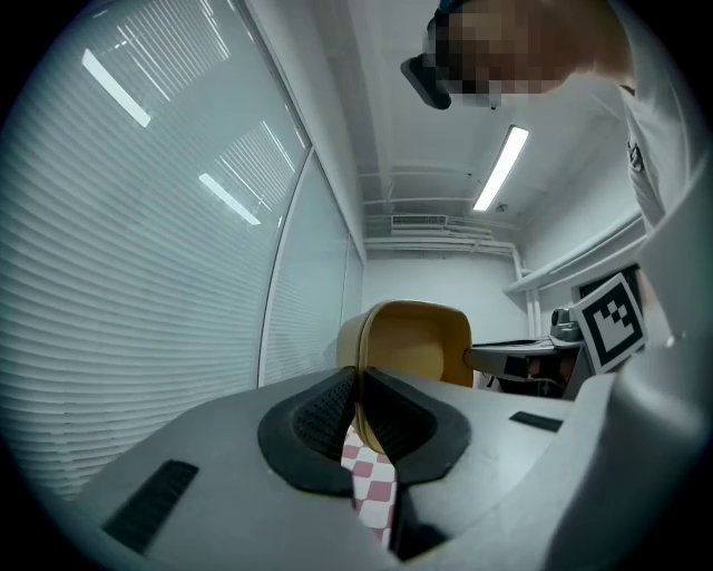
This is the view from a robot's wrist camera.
If I'm looking through this camera, how far away is the point at 465,281? Reply in plain English.
Answer: Maybe 2.8 metres.
Check which of the point at 276,137 and the point at 456,218 is farther from the camera. Reply in plain English.
Answer: The point at 456,218 sits farther back.
Q: distance between the point at 456,218 and the point at 450,146? Reply in plain English.
Answer: Around 1.2 metres.
Please tell me whether the point at 470,297 or the point at 450,146 is farther from the camera. Reply in plain English.
Answer: The point at 470,297 sits farther back.
Please compute the straight-line distance between the point at 276,137 and the point at 470,297. Reply in plain English.
Answer: Around 3.3 metres.
depth of the point at 319,182
Reply in plain English.
Answer: Roughly 1.1 metres from the viewpoint.
What's the depth of the point at 417,212 in this frame? Reply in plain English.
Answer: It's 2.9 metres away.
